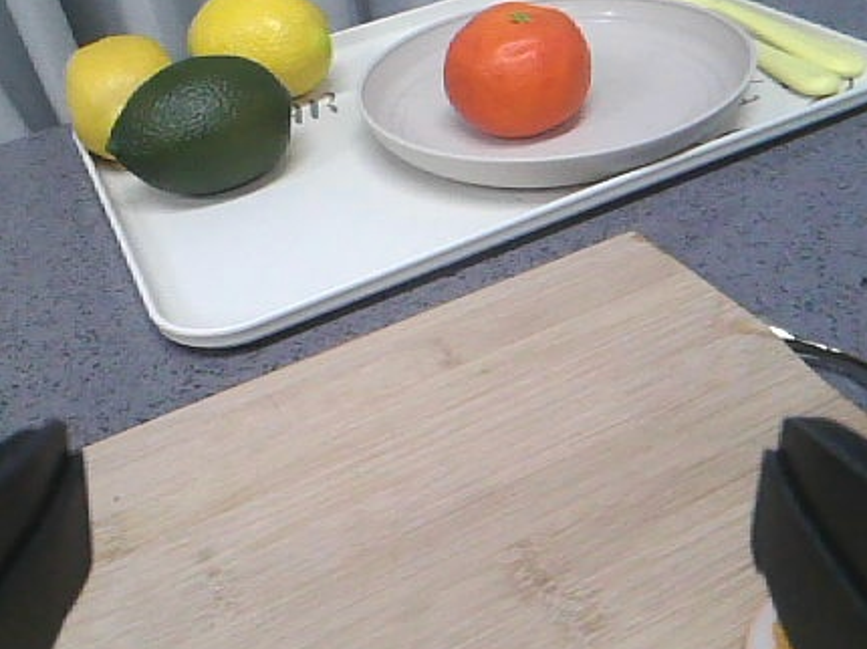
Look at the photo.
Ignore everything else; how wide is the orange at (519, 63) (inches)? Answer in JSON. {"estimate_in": 2.7}
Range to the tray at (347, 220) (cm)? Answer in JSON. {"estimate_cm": 45.1}
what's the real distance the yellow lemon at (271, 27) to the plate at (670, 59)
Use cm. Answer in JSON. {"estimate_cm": 21.6}
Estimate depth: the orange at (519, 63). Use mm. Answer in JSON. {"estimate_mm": 453}
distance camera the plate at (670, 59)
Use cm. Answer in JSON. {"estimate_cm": 53.7}
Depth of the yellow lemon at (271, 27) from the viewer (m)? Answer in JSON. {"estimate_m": 0.527}
